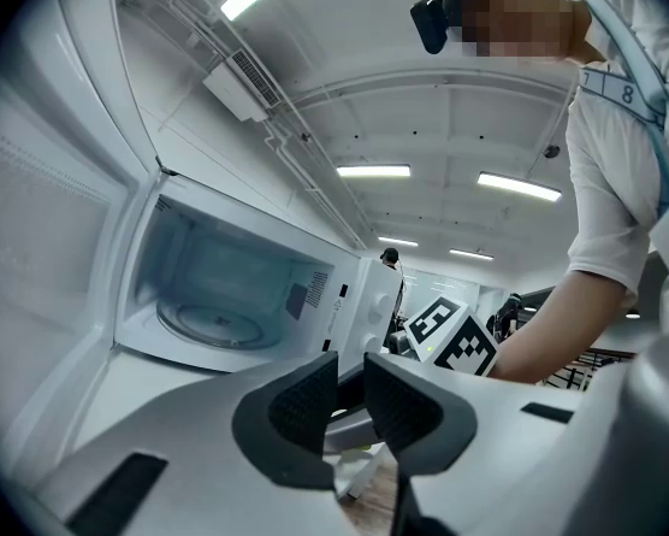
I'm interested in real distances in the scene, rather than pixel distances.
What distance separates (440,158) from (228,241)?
139.90 inches

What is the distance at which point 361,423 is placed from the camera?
12.8 cm

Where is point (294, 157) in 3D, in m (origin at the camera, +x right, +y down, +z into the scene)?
(-0.712, -1.880, 2.810)

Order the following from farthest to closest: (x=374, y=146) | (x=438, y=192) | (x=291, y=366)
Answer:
(x=438, y=192) → (x=374, y=146) → (x=291, y=366)

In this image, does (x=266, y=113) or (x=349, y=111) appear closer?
(x=266, y=113)

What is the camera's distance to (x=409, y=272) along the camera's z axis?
561.7 centimetres

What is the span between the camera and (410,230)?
548.7 centimetres

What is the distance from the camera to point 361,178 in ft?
13.256

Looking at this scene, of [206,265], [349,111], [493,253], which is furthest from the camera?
[493,253]

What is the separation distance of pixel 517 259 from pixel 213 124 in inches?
318.81

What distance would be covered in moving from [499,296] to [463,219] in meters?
2.885

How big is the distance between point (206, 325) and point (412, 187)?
171.51 inches

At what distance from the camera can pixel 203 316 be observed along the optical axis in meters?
0.323

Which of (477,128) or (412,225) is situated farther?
(412,225)

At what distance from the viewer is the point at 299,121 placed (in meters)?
2.625

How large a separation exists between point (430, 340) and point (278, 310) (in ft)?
1.437

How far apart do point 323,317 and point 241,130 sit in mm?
3456

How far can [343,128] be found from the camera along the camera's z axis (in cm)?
276.2

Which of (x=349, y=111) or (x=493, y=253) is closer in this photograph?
(x=349, y=111)

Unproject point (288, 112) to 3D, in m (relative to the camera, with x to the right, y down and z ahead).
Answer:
(-0.808, -2.535, 2.425)

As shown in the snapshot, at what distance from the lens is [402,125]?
2317 millimetres

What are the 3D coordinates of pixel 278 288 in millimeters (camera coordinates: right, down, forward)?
(-165, 60, 527)

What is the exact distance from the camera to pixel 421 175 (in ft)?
10.516
